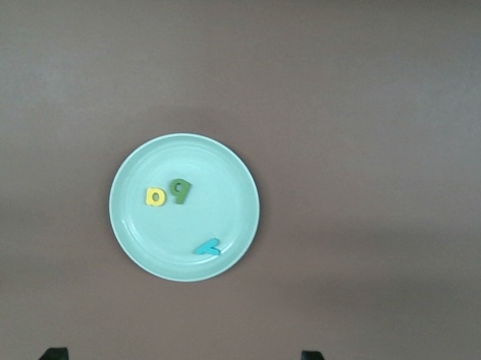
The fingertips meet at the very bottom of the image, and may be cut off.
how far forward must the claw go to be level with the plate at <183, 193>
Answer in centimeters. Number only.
38.0
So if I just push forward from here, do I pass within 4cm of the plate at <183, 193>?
no
